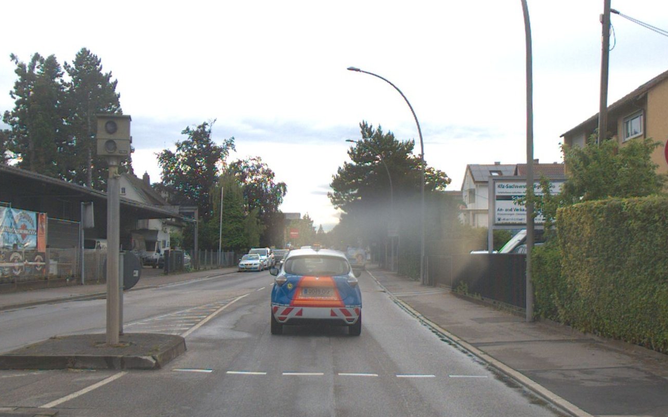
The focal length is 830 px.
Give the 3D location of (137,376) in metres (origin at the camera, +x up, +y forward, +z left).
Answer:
(-1.95, 10.03, 2.39)

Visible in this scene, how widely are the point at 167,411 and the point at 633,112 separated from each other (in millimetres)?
42837

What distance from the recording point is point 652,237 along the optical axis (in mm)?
11660

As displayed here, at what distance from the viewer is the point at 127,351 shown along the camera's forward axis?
1125 cm

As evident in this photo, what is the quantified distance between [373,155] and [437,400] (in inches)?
2655

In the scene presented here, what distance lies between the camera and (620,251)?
12792 millimetres

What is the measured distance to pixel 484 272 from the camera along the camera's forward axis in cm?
2422

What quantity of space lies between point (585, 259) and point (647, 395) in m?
5.95

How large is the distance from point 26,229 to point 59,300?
6.52 m

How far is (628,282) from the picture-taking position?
1253 centimetres

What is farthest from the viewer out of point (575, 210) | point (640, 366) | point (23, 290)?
point (23, 290)

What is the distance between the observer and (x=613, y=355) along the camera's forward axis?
11980mm

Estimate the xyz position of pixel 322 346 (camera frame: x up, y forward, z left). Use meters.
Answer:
(-2.28, 14.37, 0.20)

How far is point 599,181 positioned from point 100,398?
11160 millimetres

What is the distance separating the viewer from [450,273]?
3289 cm

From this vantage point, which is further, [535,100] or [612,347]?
[535,100]

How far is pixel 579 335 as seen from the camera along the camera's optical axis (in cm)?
1513

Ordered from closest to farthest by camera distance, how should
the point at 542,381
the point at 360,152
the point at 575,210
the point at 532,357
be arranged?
1. the point at 542,381
2. the point at 532,357
3. the point at 575,210
4. the point at 360,152

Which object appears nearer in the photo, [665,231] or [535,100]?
[665,231]

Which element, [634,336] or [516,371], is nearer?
[516,371]

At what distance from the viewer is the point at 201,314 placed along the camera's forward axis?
2048 centimetres

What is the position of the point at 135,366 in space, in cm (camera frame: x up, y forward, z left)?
(-188, 1031, 248)

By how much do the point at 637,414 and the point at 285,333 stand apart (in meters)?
8.32
